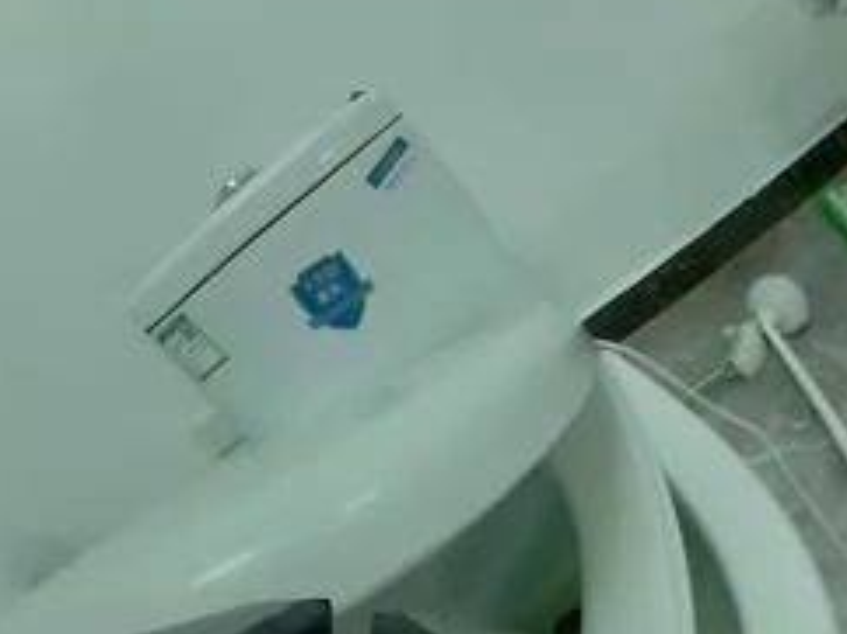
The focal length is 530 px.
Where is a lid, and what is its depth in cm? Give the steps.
Pixel: (278, 187)
Edge pixels: (134, 302), (378, 98)
Size in the image = √((378 − 134)² + (302 − 98)²) = 318 px
True size ≈ 30.4 cm
Depth = focal length × true size / size in the image = 530 × 30.4 / 318 = 50.7 cm
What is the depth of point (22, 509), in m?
1.070
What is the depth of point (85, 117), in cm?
77.3
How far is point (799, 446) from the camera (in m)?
0.604
